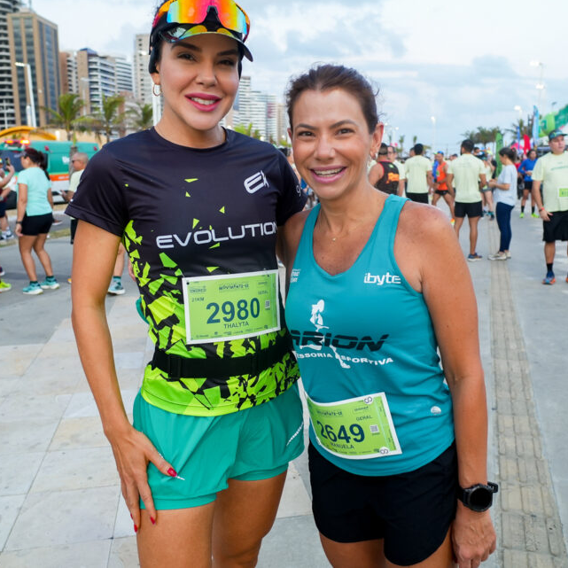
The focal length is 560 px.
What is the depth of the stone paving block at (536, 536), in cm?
260.9
